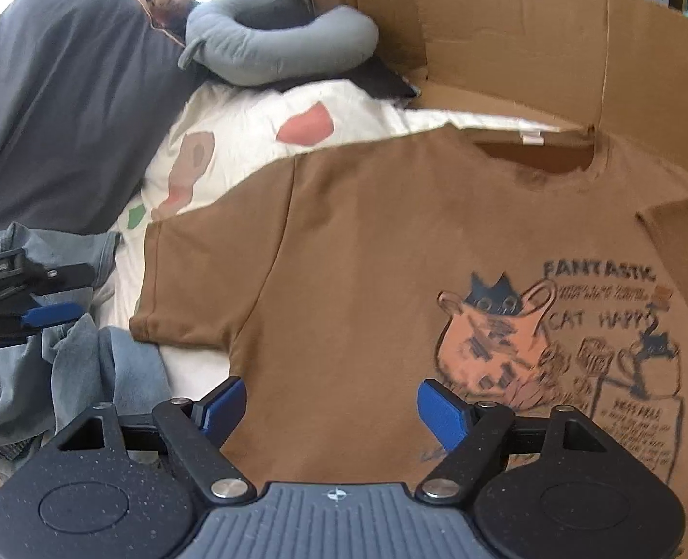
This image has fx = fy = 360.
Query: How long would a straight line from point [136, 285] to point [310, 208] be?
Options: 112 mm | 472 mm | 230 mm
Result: 230 mm
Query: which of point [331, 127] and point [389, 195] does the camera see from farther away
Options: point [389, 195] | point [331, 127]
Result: point [331, 127]
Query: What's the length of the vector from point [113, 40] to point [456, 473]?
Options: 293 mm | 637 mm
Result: 637 mm
